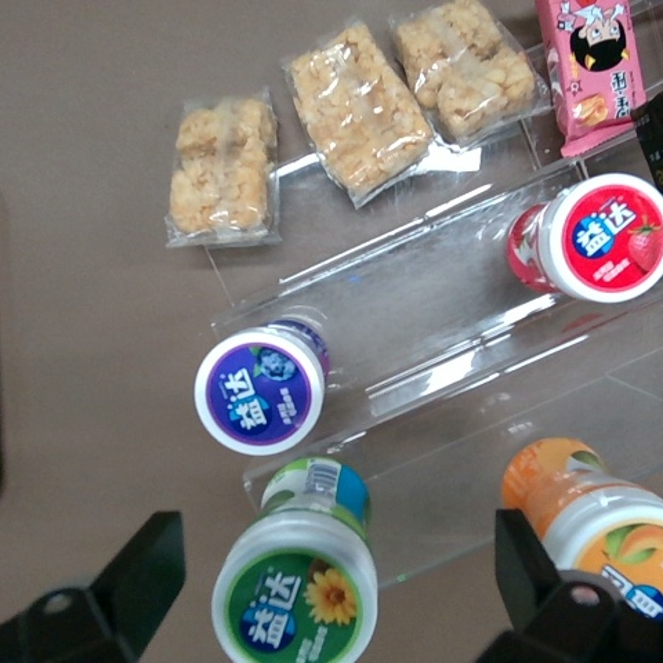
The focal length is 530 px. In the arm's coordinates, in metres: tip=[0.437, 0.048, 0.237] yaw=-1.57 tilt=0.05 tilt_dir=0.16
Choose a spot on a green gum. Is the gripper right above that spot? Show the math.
Green gum: at (294, 593)
Going straight down, the gripper lands at: (360, 426)
Gap right in the image ~ -0.019 m
Gap up in the image ~ -0.033 m
Image right, in the arm's axes = (cos(yaw), sin(yaw)) = (cos(-1.57), sin(-1.57)) = (0.001, -1.000)
Image up, in the arm's axes = (-sin(yaw), cos(yaw)) = (1.000, 0.001)
Move = gap right * image right + gap up * image up = -0.019 * (0.001, -1.000) + (-0.033) * (1.000, 0.001) = (-0.033, 0.019) m
Target = tip + move = (0.437, 0.048) + (-0.033, 0.019) = (0.404, 0.067) m
Distance to move = sqrt((-0.033)**2 + 0.019**2) = 0.038 m
Lined up (within 0.02 m)? 0.038 >= 0.02, so no
